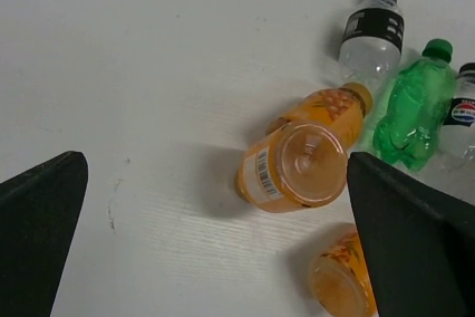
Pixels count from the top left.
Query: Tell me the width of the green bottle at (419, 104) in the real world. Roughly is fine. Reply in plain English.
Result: Side to side, the width of the green bottle at (419, 104) is about 6 cm.
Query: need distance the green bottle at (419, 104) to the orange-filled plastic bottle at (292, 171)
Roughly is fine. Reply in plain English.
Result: The orange-filled plastic bottle at (292, 171) lies at a distance from the green bottle at (419, 104) of about 22 cm.
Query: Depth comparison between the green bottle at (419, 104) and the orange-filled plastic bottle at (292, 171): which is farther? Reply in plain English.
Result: Comparing how far the green bottle at (419, 104) and the orange-filled plastic bottle at (292, 171) are from the camera, the farther is the green bottle.
